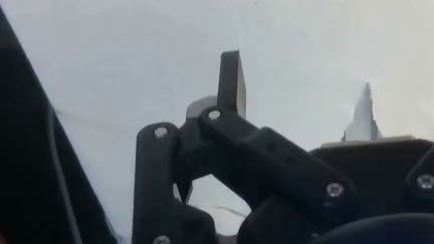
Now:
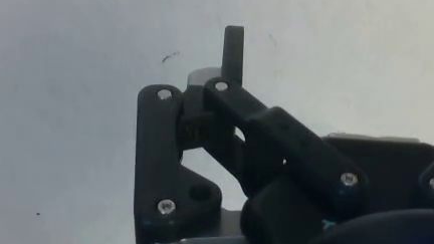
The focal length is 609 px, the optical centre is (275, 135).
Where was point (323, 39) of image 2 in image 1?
[337, 21]
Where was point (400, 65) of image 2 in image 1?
[398, 28]
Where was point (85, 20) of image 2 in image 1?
[176, 38]
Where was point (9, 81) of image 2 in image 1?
[138, 84]
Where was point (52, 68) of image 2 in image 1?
[163, 71]
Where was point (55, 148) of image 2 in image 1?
[175, 121]
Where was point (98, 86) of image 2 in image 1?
[194, 78]
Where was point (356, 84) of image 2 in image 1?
[369, 46]
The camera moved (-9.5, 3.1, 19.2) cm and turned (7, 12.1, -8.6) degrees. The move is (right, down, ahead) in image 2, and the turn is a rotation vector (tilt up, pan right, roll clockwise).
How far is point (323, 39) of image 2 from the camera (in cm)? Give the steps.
Same point in image 1: (337, 21)
Lens distortion: small
With the camera's turn undone = (337, 21) rotated by (-7, -12.1, 8.6) degrees = (219, 98)
Disparity in x = 219 - 323 = -104 px
Pixels from centre = 219 - 275 = -56 px
Depth = (focal length * move right - pixels from centre * move ahead) / disparity = (609 * (-9.5) - (-56) * 19.2) / (-104) = (-5785.5 - (-1075.2)) / (-104) = -4710.3 / (-104) = 45.3 cm
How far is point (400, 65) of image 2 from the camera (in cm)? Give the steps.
Same point in image 1: (398, 28)
Lens distortion: small
With the camera's turn undone = (398, 28) rotated by (-7, -12.1, 8.6) degrees = (276, 114)
Disparity in x = 276 - 400 = -124 px
Pixels from centre = 276 - 275 = 1 px
Depth = (focal length * move right - pixels from centre * move ahead) / disparity = (609 * (-9.5) - 1 * 19.2) / (-124) = (-5785.5 - 19.2) / (-124) = -5804.7 / (-124) = 46.8 cm
